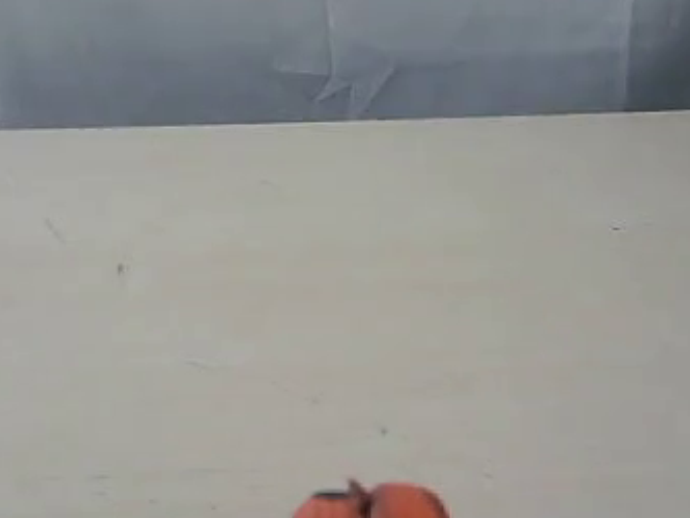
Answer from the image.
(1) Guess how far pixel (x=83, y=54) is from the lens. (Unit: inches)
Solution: around 28.9 in
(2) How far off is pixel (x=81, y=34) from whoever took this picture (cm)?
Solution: around 72.4 cm
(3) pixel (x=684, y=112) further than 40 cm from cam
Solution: yes
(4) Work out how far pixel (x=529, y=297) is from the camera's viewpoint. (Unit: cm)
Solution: around 51.5 cm
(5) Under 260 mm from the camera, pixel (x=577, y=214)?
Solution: no
